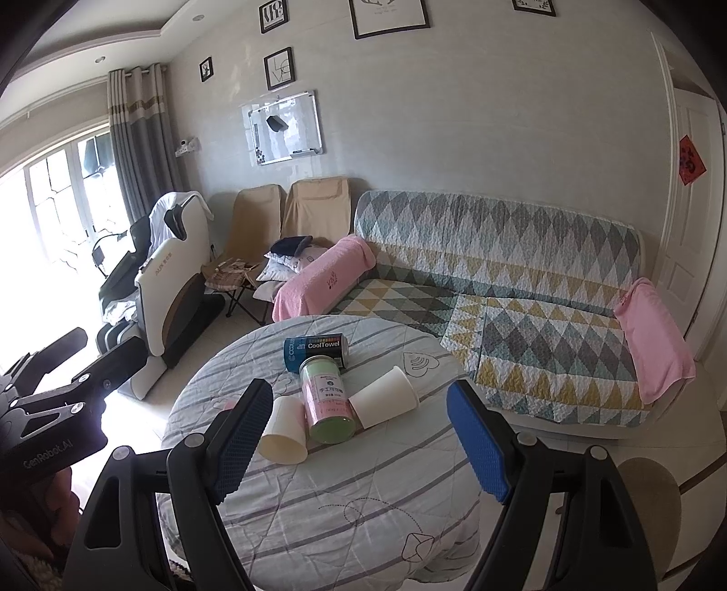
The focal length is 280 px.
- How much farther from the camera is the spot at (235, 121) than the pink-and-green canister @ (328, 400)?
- about 50.1 inches
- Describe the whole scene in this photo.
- A living room is seen past the dark jaws of a gripper, with a round table covered by a striped quilted cloth in front. Some cups and cylindrical containers sit on the table, and a long sofa with a diamond-patterned cover stands against the wall behind it. A massage chair and a curtain are on the left near a bright window, and a white door is on the right.
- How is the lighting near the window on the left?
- Very bright and overexposed
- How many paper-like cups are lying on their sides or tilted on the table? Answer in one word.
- Two
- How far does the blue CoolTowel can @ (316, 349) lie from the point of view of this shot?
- about 19.3 inches
